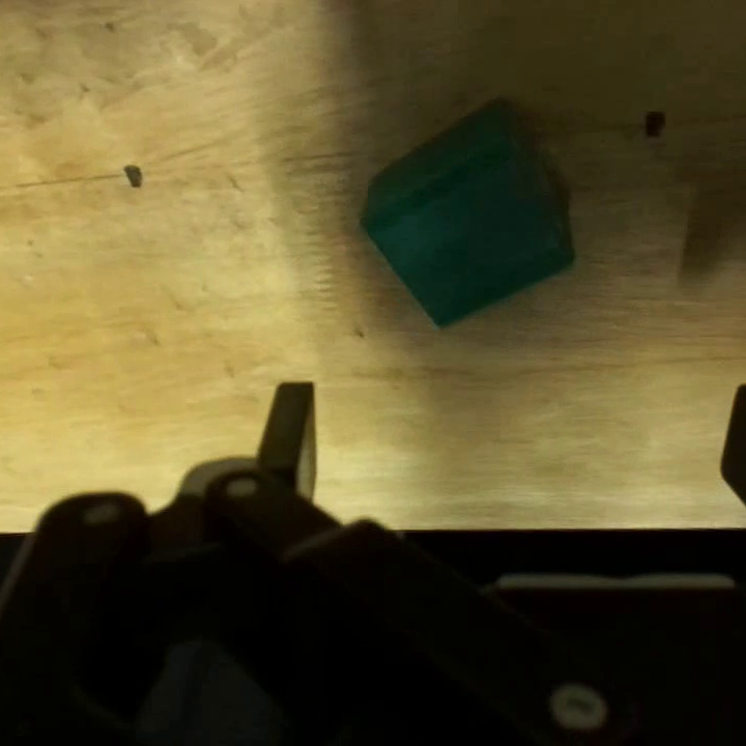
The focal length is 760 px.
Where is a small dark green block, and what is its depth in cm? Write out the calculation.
Location: (464, 221)
Endpoints: (388, 262), (547, 174)
Size in pixels = sqrt((547 - 388)**2 + (262 - 174)**2) = 182 px
Real size ~ 4.1 cm
Depth = focal length * real size / size in pixels = 760 * 4.1 / 182 = 17.1 cm
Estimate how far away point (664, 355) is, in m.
0.23
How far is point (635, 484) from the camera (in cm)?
25.9
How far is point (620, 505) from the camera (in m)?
0.27
